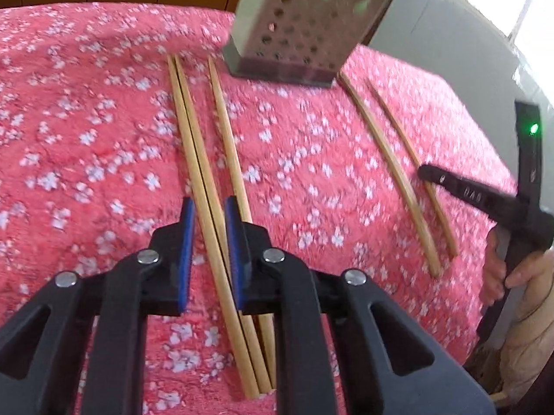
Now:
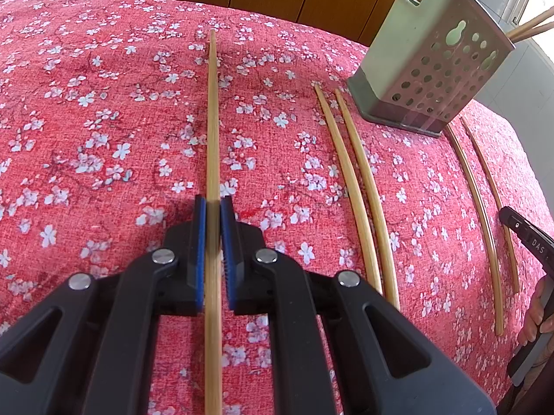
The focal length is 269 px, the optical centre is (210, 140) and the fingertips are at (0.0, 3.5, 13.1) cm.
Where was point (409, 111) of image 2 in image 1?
[281, 63]
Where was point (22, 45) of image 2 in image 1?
out of view
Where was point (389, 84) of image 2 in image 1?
[248, 40]
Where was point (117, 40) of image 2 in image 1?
[23, 43]
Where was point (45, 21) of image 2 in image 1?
out of view
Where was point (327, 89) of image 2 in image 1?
[197, 57]
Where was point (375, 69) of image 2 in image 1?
[238, 31]
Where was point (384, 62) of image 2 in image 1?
[243, 23]
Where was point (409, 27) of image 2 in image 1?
out of view
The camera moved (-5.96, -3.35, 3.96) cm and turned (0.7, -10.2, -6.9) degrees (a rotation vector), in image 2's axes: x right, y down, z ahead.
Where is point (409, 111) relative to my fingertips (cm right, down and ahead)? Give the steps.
Match in image 1: (281, 63)
Lens distortion: too large to triangulate
Estimated depth ≈ 19.1 cm
Right of the camera ≈ 18.0 cm
Down from the camera ≈ -2.6 cm
From the fingertips = (right, down, depth) - fingertips = (18.0, -2.6, 19.1) - (0.0, 3.5, 13.1) = (18.0, -6.1, 6.0) cm
Between the fingers? no
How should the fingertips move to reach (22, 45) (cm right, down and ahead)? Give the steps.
Match in image 1: out of view, so can't triangulate
Estimated depth ≈ 18.3 cm
Right of the camera ≈ -16.6 cm
Down from the camera ≈ -8.3 cm
From the fingertips = (right, down, depth) - fingertips = (-16.6, -8.3, 18.3) - (0.0, 3.5, 13.1) = (-16.6, -11.8, 5.2) cm
Between the fingers? no
